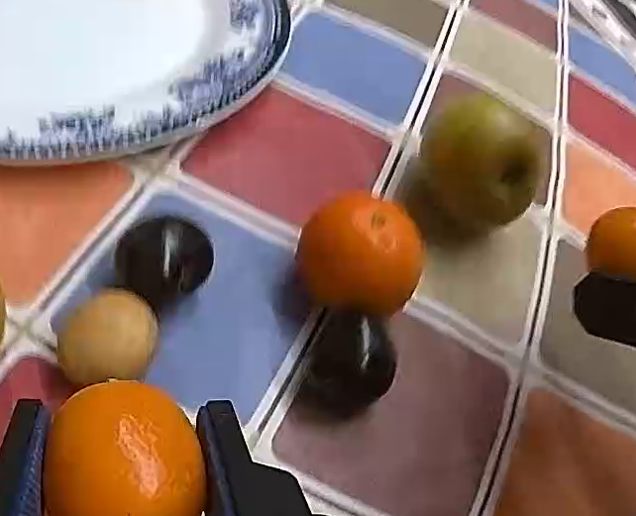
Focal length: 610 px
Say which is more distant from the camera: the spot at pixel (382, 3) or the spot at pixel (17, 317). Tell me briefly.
The spot at pixel (382, 3) is further.
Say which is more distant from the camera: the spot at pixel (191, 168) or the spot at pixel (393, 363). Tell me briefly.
The spot at pixel (191, 168) is further.
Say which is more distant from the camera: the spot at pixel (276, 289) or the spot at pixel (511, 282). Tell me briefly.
The spot at pixel (511, 282) is further.
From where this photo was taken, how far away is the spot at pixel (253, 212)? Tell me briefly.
It's about 216 millimetres away.
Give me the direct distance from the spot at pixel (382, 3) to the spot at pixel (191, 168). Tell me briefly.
The distance is about 181 millimetres.
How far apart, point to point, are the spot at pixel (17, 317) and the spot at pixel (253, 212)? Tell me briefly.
90 millimetres or so.
